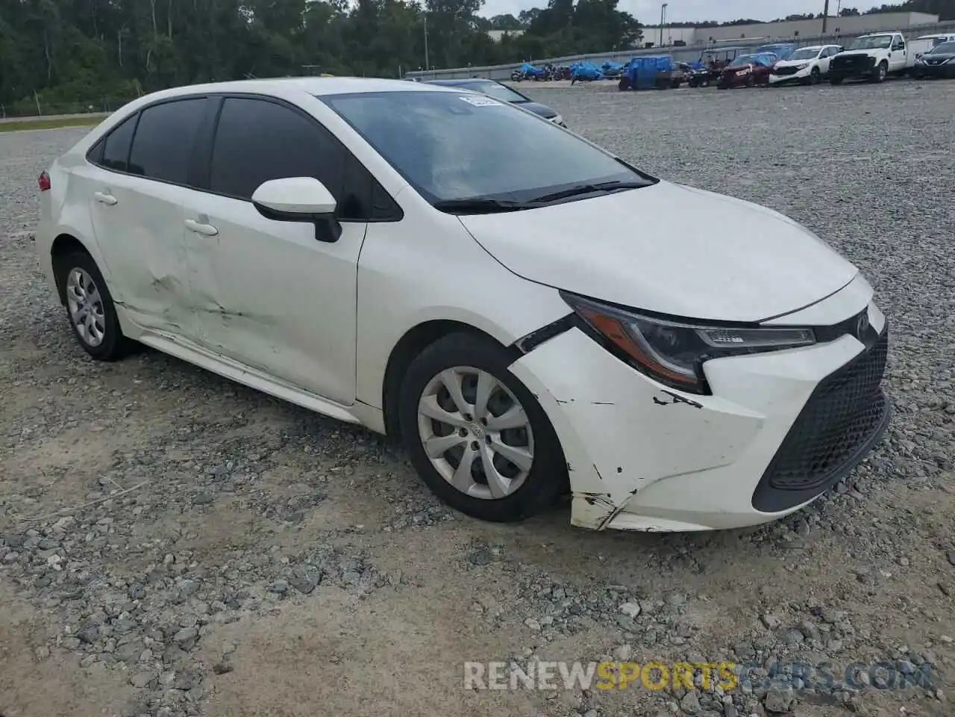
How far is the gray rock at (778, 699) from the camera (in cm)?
240.0
